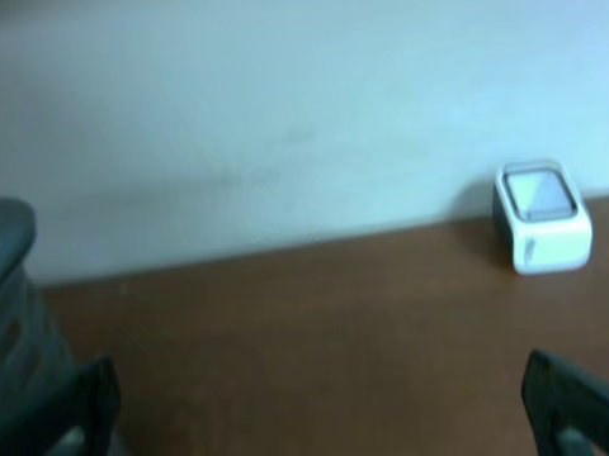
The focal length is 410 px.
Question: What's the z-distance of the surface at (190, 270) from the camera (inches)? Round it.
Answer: 26 inches.

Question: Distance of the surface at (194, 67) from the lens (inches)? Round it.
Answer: 20 inches.

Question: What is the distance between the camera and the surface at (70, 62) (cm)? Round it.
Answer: 51 centimeters.

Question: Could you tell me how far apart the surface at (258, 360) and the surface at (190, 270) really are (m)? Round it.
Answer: 0.22 meters.

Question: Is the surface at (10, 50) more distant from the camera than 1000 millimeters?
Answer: No.

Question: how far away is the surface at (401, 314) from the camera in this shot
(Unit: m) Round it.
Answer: 0.49 meters.

